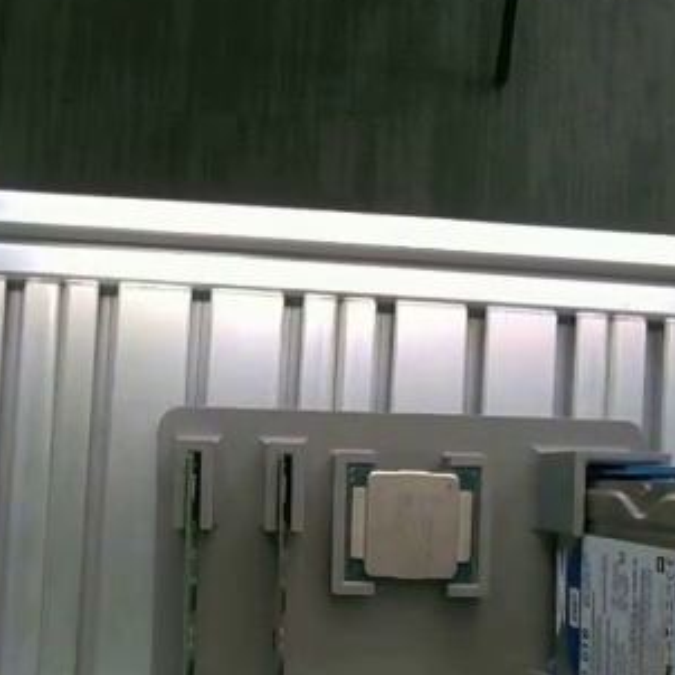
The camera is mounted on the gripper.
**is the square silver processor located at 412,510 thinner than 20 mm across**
no

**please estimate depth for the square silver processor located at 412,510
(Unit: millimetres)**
357 mm

